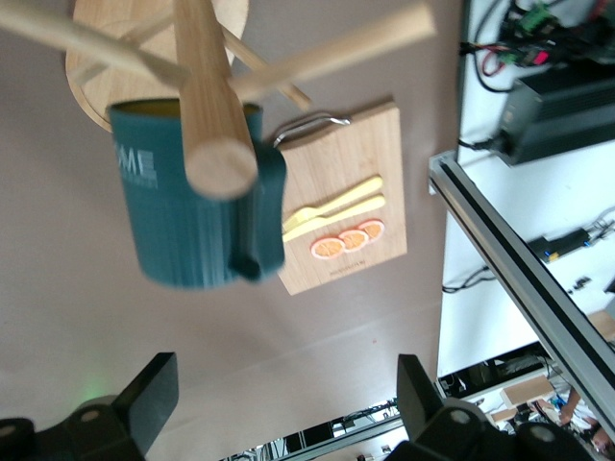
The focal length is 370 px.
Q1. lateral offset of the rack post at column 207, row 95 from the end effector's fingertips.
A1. left 28 millimeters

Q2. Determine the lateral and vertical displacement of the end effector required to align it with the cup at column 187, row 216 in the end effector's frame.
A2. left 44 millimeters / up 70 millimeters

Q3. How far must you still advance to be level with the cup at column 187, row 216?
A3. roughly 7 millimeters

